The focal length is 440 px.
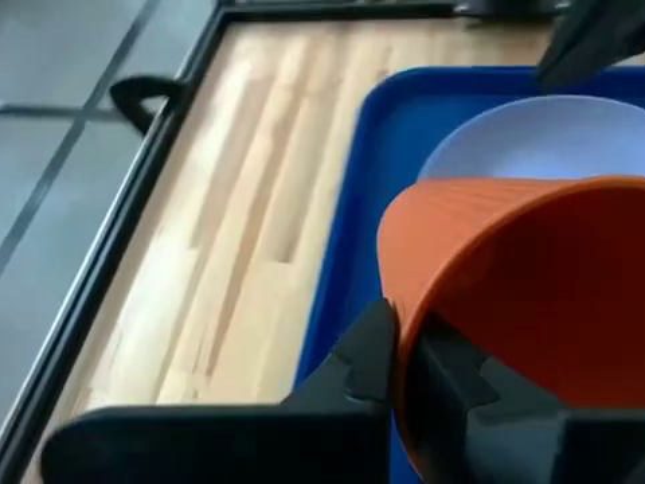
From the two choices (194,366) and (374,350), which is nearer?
(374,350)

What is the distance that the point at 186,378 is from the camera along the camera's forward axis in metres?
0.39

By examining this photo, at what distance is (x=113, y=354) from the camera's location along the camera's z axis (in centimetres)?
41.5

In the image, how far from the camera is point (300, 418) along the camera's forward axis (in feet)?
0.12

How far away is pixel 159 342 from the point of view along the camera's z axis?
40.8 cm

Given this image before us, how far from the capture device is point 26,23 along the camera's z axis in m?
2.56

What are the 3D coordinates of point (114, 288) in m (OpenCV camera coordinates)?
(-0.203, 0.046, 0.449)

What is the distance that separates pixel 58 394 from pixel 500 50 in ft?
1.81

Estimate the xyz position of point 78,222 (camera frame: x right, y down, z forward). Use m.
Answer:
(-0.926, -0.074, 1.760)

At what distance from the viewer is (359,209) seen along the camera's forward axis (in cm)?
41.1

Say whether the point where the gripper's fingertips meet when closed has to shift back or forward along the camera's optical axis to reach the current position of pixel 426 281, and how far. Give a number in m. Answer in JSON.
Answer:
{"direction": "back", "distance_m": 0.024}

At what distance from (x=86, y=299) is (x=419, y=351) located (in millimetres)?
430

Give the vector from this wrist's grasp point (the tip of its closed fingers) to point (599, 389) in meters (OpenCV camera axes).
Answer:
(0.058, 0.022, 0.009)

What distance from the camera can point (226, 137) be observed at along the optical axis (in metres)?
0.50

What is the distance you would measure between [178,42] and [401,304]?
234.6cm

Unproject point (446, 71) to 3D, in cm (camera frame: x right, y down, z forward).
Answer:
(12.8, -17.5, 43.6)

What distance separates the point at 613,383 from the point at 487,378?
3.10 inches

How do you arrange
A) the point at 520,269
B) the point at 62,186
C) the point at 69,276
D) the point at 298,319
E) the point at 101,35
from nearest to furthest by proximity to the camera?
the point at 520,269 → the point at 298,319 → the point at 69,276 → the point at 62,186 → the point at 101,35

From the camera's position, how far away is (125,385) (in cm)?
39.8

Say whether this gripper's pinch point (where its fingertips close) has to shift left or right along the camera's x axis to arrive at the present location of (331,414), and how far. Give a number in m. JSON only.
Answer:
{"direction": "left", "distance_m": 0.021}

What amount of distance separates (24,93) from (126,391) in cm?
240.9

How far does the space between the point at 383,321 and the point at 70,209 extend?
1.99 metres

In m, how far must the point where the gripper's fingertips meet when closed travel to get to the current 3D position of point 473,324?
0.06

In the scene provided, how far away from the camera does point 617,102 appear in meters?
0.35

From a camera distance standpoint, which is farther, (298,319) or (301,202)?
(301,202)

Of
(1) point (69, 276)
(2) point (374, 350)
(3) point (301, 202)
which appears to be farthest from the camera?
(1) point (69, 276)
